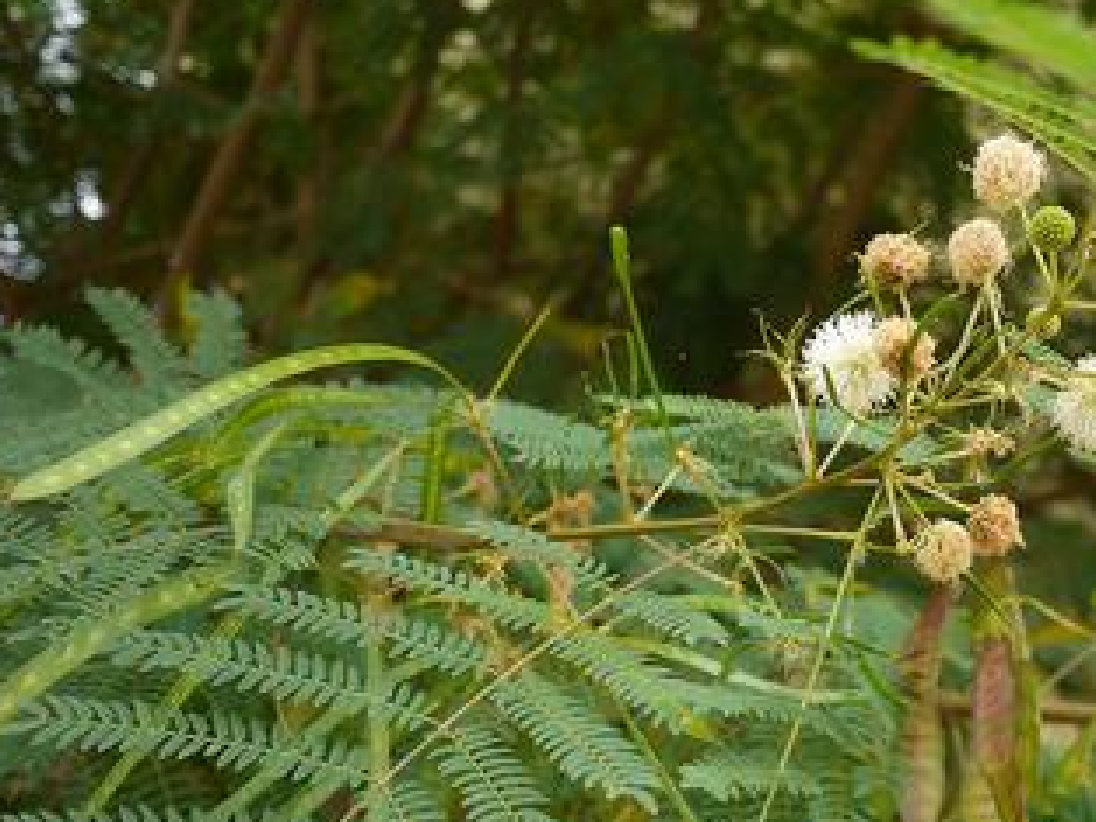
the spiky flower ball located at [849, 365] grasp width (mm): 28
